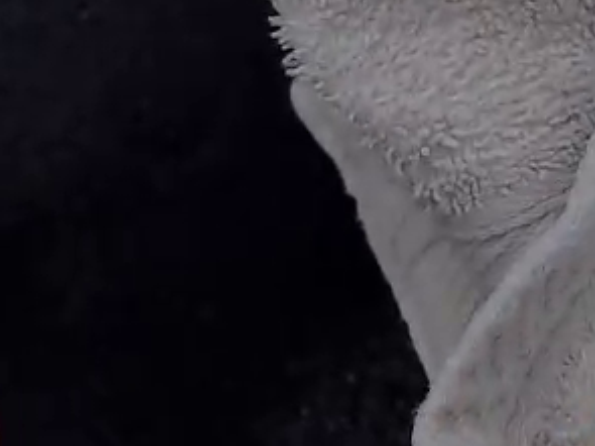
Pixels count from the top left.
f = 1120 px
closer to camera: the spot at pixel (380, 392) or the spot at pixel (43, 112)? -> spot at pixel (380, 392)
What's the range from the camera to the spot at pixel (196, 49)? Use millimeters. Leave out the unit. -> 249
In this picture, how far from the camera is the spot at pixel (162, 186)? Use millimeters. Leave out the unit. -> 240
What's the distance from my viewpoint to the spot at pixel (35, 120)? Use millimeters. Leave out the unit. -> 268
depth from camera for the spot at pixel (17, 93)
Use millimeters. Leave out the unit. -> 274
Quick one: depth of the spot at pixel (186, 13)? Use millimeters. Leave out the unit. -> 254
